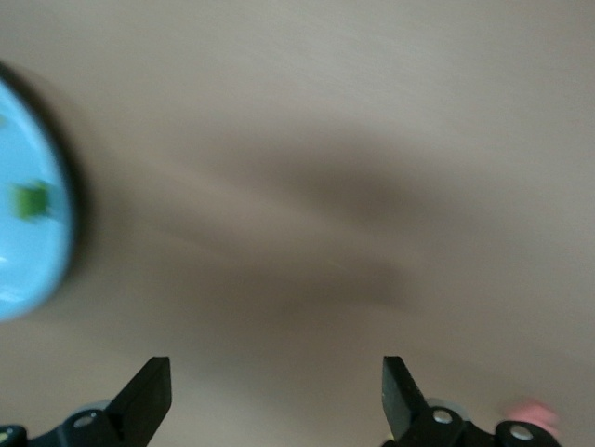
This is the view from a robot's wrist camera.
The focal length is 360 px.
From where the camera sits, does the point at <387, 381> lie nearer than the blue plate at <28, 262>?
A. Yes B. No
A. Yes
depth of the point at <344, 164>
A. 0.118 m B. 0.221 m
B. 0.221 m
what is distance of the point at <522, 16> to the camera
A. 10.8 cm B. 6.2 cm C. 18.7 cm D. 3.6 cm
C. 18.7 cm
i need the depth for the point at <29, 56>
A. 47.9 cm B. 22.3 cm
B. 22.3 cm
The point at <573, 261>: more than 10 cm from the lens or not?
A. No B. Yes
B. Yes
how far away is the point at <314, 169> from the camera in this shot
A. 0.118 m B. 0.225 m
B. 0.225 m
